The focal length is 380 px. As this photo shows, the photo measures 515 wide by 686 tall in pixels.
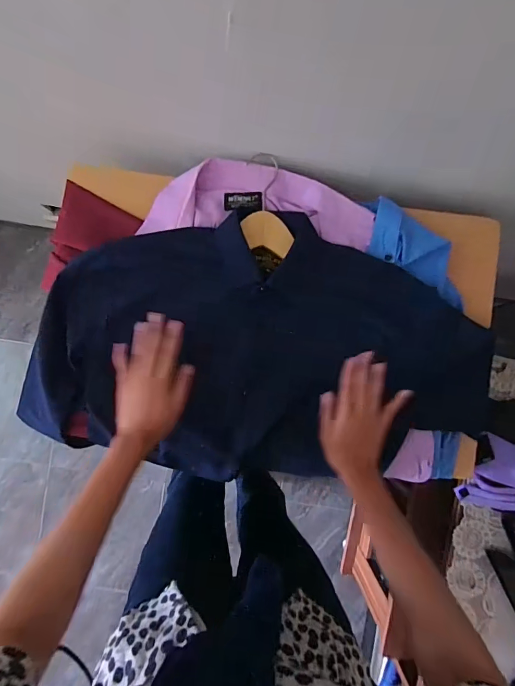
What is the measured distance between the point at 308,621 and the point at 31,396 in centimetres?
47.5

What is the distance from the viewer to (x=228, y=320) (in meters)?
0.546

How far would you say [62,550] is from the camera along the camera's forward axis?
0.380 m

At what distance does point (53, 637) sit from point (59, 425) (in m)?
0.271

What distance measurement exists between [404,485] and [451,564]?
219 millimetres

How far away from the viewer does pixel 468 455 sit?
22.40 inches

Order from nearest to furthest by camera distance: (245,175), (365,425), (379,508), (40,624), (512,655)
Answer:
1. (40,624)
2. (379,508)
3. (365,425)
4. (245,175)
5. (512,655)

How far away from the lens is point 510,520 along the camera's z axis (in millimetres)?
653

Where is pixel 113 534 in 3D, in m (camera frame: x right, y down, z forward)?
(-0.482, 0.641, 1.245)

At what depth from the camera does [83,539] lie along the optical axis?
0.398 m

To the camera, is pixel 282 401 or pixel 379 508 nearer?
pixel 379 508

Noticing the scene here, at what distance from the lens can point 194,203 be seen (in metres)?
0.549

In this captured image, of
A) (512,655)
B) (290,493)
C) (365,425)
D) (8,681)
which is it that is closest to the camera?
(8,681)

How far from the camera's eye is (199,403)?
1.824ft

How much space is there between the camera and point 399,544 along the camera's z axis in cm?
42.1

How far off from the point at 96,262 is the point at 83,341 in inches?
4.31

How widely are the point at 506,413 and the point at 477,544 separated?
0.250m

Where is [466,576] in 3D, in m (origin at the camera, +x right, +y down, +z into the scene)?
(0.373, 0.418, 0.670)

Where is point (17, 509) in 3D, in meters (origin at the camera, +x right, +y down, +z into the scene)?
(-0.852, 0.593, 1.319)

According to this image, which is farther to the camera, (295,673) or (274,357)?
(274,357)

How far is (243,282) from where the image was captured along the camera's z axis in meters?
0.539

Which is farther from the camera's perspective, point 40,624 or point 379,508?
point 379,508

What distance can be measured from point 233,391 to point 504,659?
0.678 m
